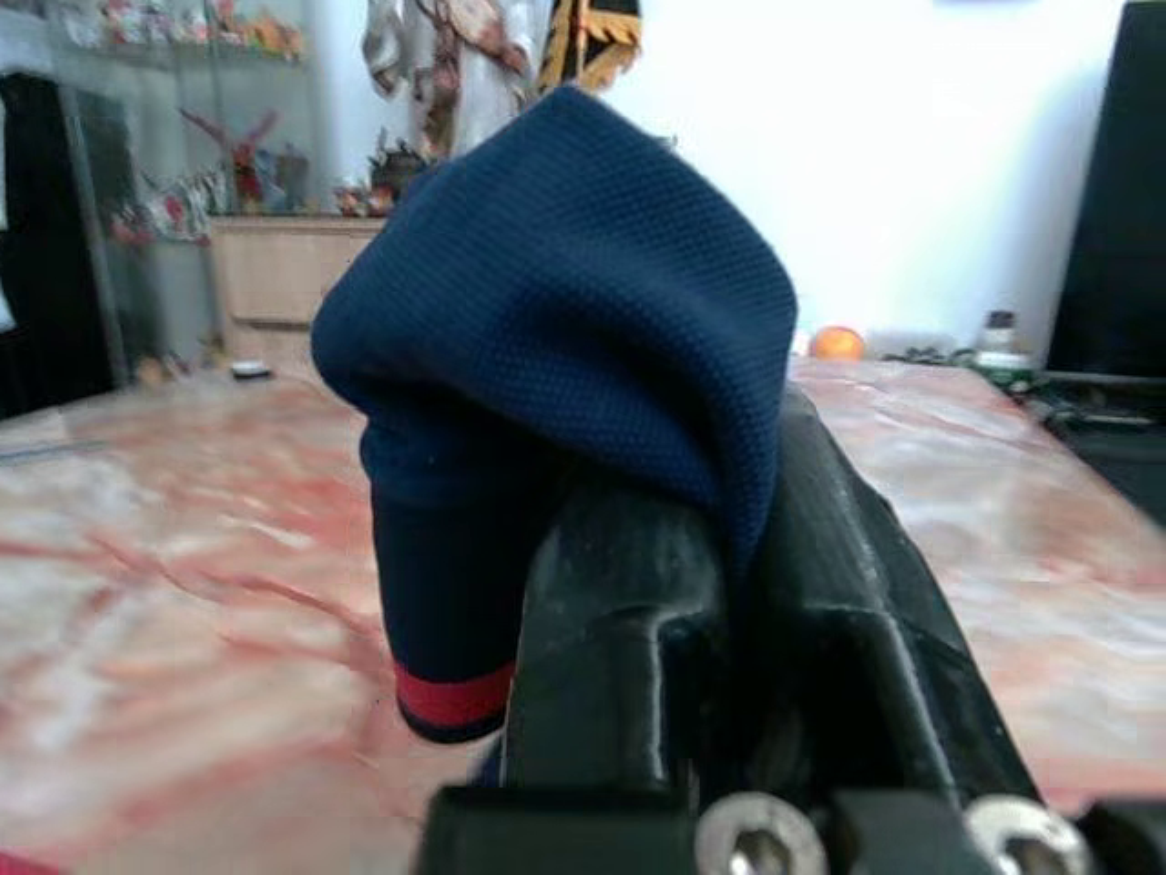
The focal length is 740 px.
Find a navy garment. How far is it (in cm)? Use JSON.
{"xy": [565, 301], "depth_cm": 5.9}
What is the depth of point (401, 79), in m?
1.416
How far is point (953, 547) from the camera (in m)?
0.407
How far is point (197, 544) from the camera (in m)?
0.395
